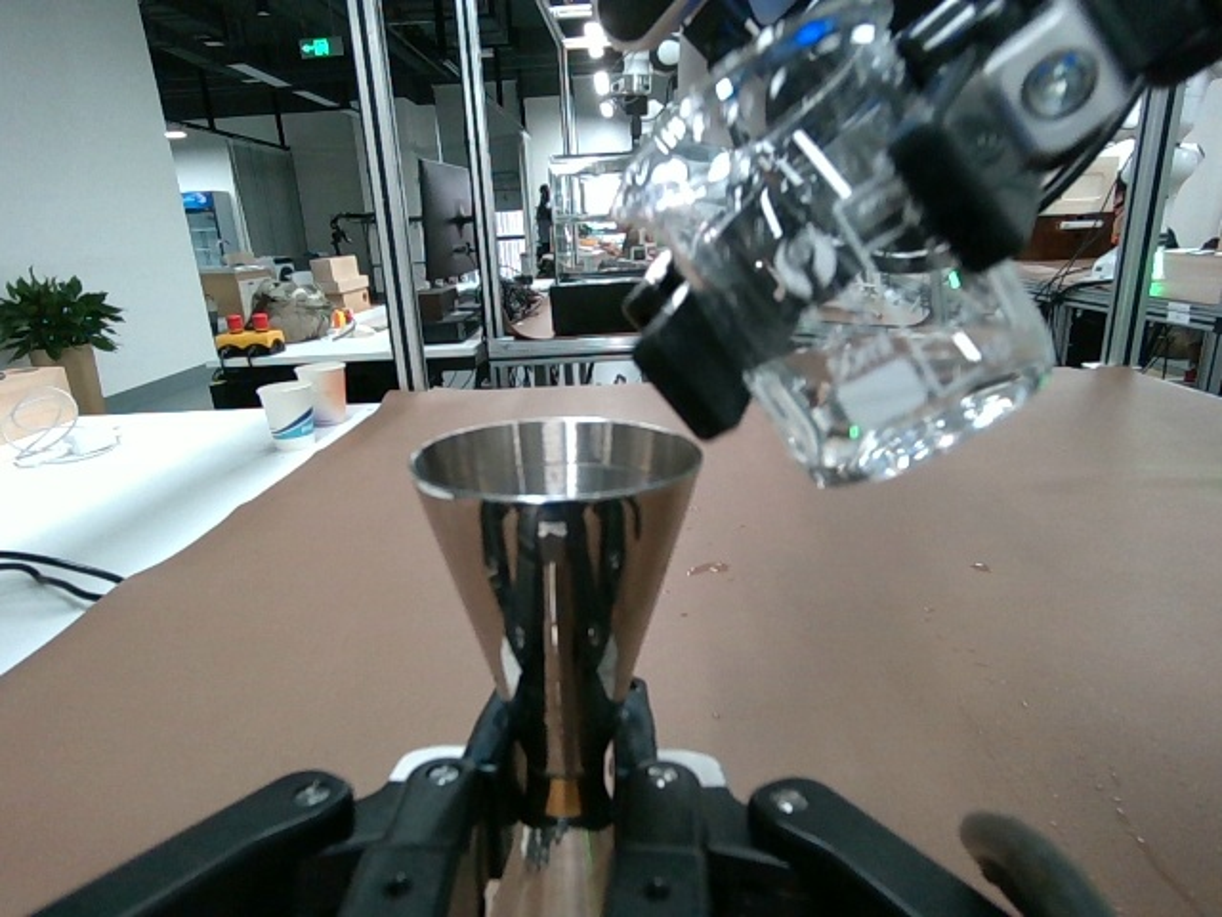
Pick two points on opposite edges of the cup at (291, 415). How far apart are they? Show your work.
Actual span ≈ 5.8 cm
Opposite edges: (268, 417), (313, 414)
Apparent span = √((313 - 268)² + (417 - 414)²) = 45 px
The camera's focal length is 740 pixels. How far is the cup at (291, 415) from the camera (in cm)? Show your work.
Distance = focal length × actual span / apparent span = 740 × 5.8 / 45 = 95.4 cm
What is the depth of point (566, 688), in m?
0.123
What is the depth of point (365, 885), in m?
0.086
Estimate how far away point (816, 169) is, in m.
0.154
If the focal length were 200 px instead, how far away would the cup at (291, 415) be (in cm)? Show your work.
Distance = focal length × actual span / apparent span = 200 × 5.8 / 45 = 25.8 cm
